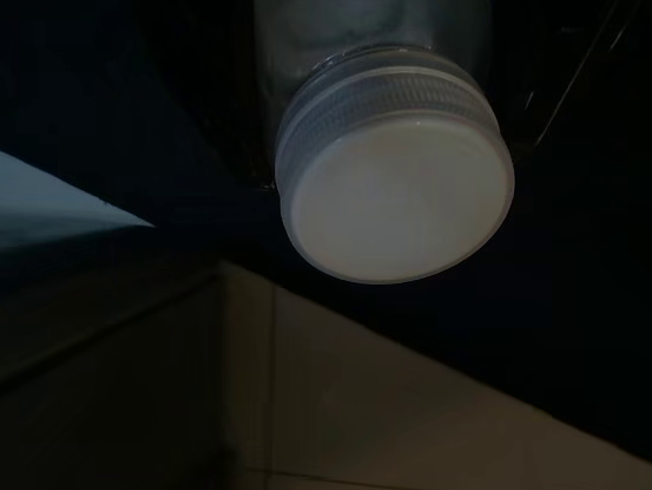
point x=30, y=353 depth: 0.334 metres
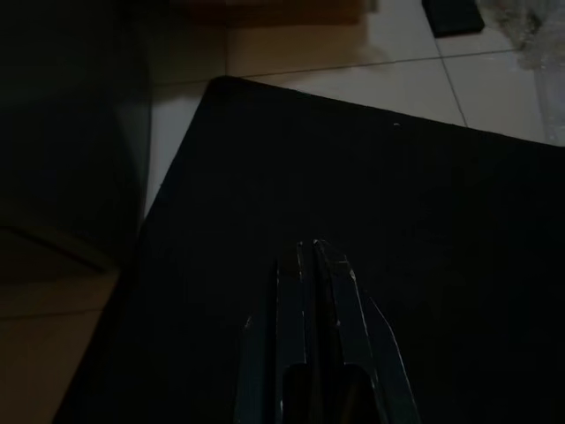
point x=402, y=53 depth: 0.878 metres
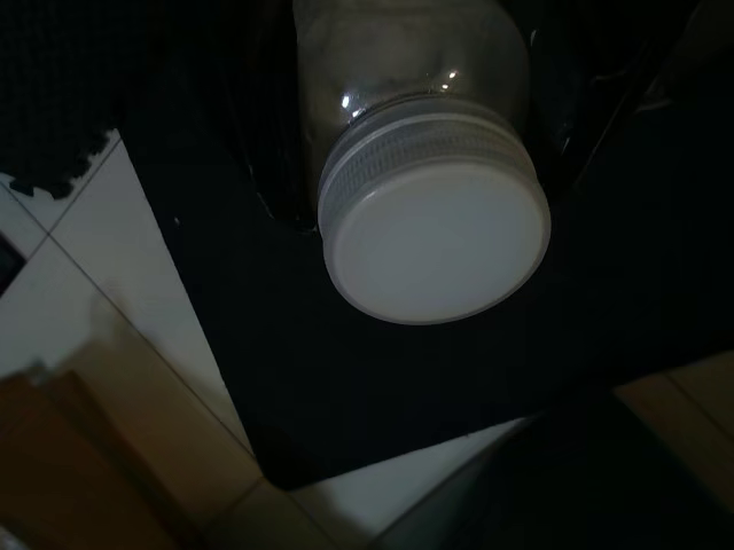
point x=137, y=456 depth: 0.736 metres
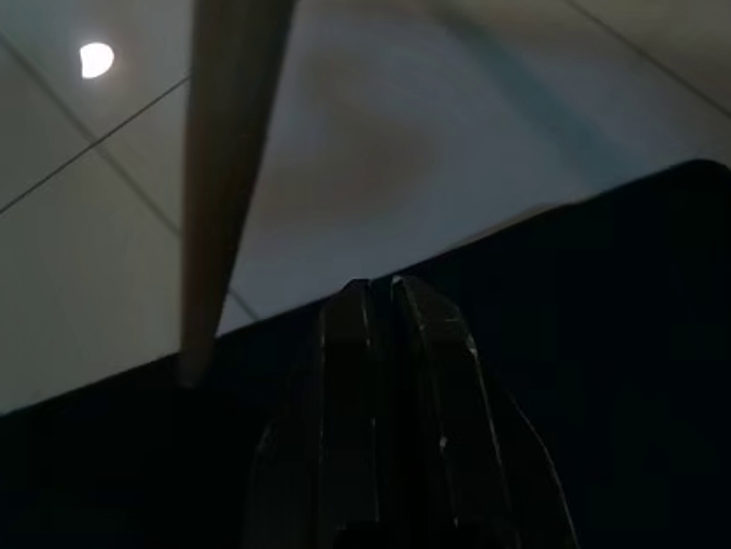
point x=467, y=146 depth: 0.796 metres
